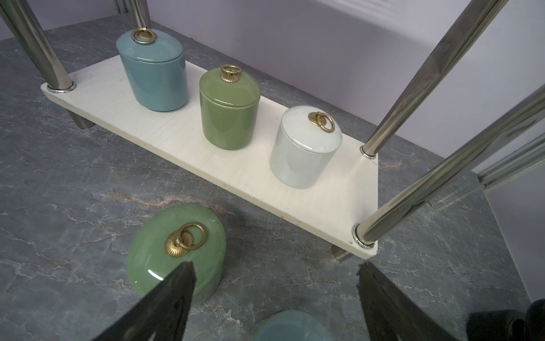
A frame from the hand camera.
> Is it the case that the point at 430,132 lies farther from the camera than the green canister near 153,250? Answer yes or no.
Yes.
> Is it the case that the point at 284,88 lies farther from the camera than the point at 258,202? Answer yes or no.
Yes.
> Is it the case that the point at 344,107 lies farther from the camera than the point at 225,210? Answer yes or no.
Yes.
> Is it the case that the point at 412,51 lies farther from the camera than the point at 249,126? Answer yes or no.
Yes.
